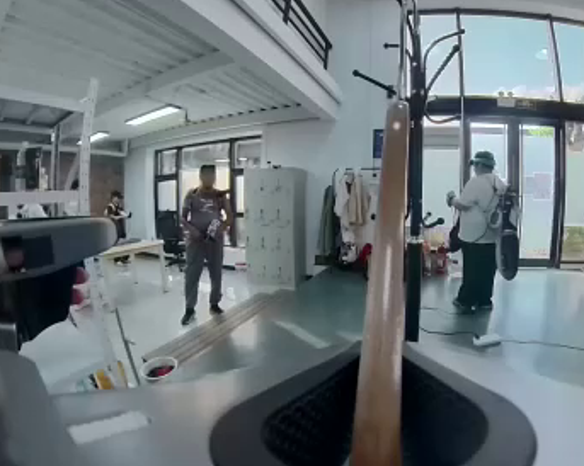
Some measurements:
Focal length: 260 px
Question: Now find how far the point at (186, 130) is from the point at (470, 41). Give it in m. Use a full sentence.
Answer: The distance separating the point at (470, 41) and the point at (186, 130) is roughly 5.37 m.

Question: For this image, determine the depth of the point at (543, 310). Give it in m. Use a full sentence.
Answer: In this image, the depth of the point at (543, 310) is roughly 1.67 m.

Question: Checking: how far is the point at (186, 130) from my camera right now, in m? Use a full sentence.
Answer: The depth of the point at (186, 130) is 5.09 m.

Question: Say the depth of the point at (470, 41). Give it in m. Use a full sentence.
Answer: Seen from the camera, the point at (470, 41) lies at a depth of 2.73 m.

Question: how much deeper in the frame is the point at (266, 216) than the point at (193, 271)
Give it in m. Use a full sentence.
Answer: Seen from the camera, the point at (266, 216) lies further off than the point at (193, 271) by about 0.95 m.

